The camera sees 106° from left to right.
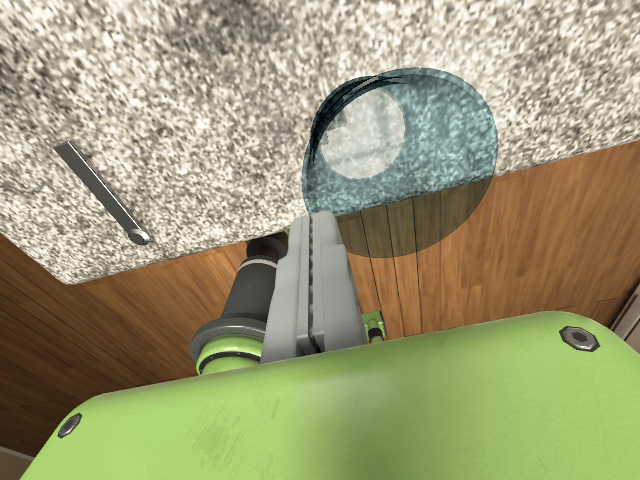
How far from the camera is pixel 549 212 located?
4.447 feet

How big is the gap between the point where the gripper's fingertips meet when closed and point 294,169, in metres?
0.125

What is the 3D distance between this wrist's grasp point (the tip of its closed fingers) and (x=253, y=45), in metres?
0.158

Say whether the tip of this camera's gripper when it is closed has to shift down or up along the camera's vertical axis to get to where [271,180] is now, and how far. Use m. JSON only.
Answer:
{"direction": "up", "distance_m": 0.048}

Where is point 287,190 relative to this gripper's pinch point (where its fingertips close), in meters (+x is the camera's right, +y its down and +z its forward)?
(-0.033, -0.039, 0.121)

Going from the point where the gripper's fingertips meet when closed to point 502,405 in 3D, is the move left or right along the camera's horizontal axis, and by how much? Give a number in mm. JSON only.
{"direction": "right", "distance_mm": 27}

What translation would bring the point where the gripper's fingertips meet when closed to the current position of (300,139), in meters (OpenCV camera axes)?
(-0.017, -0.082, 0.092)

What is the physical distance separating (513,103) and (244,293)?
0.456 metres

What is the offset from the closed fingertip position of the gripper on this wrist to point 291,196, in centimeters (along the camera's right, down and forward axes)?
(-3.0, -3.3, 12.5)

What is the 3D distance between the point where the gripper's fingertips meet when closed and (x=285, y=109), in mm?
132

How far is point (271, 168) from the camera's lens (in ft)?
0.828

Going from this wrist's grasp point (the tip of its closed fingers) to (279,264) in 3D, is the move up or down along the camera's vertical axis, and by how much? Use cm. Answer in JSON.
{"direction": "down", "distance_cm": 2.5}

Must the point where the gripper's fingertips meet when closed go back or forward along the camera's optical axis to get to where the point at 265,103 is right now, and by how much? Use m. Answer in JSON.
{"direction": "forward", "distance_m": 0.074}

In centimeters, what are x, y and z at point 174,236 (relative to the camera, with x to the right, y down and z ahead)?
(-17.7, -0.4, 29.6)

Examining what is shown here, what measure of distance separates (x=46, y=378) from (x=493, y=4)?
3.591 meters

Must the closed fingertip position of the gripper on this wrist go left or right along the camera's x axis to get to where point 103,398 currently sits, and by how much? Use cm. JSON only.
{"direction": "left", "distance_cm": 4.6}

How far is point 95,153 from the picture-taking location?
240 millimetres

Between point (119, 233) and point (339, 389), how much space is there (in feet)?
1.152

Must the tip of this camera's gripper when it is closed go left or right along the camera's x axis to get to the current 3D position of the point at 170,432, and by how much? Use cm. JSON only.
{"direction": "left", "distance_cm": 2.4}

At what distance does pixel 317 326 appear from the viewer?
68mm
